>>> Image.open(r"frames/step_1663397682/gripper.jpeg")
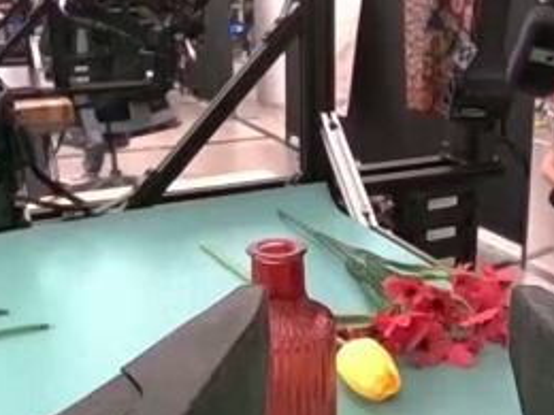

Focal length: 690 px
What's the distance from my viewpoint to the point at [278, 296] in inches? Depth: 13.4 inches.
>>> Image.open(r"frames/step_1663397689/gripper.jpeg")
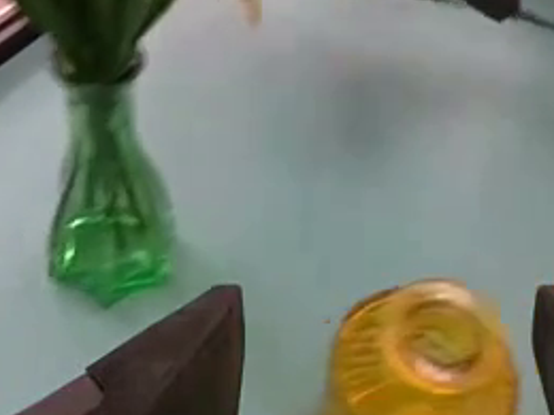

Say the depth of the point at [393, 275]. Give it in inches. The point at [393, 275] sits about 14.7 inches away.
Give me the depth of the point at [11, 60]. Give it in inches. 17.8 inches.
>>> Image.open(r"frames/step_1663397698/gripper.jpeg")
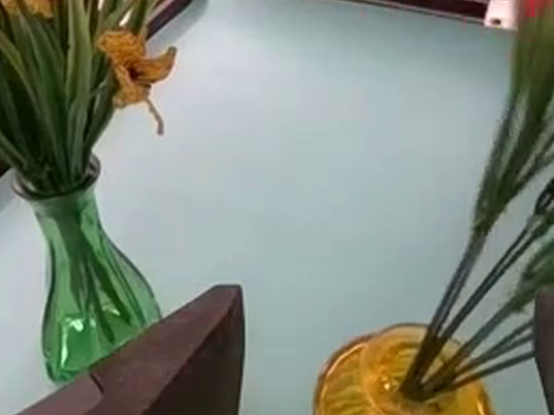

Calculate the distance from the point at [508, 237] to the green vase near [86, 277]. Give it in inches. My estimate is 10.3 inches.
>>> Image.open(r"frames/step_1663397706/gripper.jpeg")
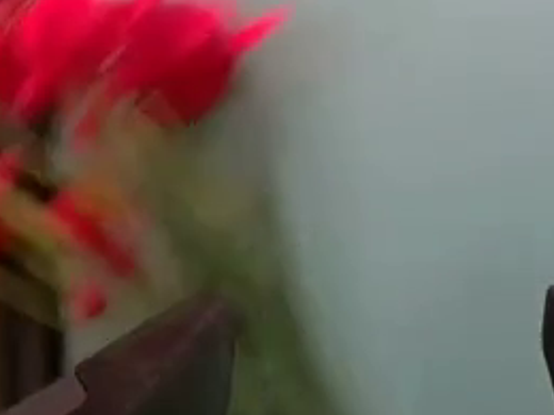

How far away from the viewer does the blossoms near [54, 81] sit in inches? About 7.7 inches.
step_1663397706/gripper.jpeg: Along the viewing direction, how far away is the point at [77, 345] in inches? The depth is 7.4 inches.
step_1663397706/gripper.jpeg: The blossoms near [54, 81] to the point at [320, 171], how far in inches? Close to 3.1 inches.
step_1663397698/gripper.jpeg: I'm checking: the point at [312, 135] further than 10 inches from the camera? yes
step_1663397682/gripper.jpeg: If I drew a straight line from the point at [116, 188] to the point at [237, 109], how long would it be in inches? Around 6.9 inches, point to point.
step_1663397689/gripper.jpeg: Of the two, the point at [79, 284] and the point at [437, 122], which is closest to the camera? The point at [79, 284] is closer.
